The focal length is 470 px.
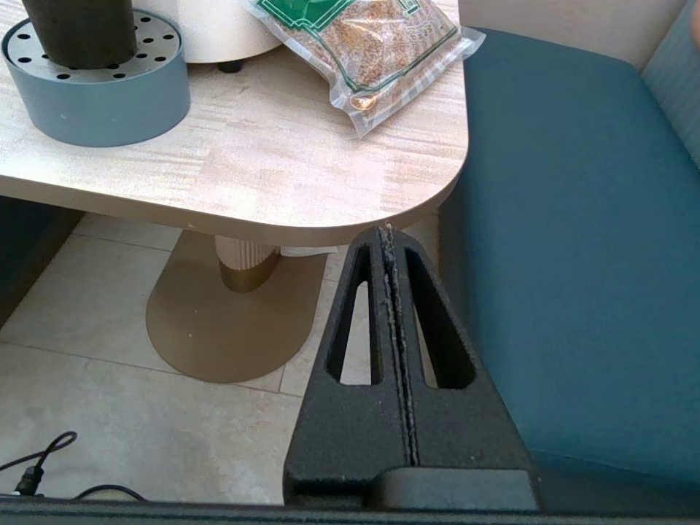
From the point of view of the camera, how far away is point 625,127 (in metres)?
1.03

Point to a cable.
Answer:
[28,477]

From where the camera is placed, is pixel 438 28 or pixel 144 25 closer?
pixel 144 25

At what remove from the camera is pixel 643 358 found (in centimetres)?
65.0

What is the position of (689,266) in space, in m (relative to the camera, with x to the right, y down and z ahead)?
(0.559, 0.007, 0.777)

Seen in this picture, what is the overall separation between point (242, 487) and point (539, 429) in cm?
56.4

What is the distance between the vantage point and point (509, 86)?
108.9 centimetres

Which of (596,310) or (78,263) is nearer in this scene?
(596,310)

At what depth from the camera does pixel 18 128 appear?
33.8cm

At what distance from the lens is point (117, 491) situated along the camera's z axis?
834 mm

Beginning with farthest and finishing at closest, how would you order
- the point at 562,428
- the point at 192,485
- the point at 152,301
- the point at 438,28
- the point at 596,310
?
the point at 152,301 → the point at 192,485 → the point at 596,310 → the point at 562,428 → the point at 438,28

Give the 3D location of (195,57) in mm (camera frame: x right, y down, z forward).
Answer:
(-133, -175, 397)

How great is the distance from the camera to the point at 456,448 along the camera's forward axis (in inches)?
2.74

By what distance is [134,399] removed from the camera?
37.06 inches

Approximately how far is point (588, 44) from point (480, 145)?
2.043 ft

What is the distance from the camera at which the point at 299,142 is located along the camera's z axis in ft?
1.21

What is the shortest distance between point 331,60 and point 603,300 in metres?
0.56

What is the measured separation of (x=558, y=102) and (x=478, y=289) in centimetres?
60.3
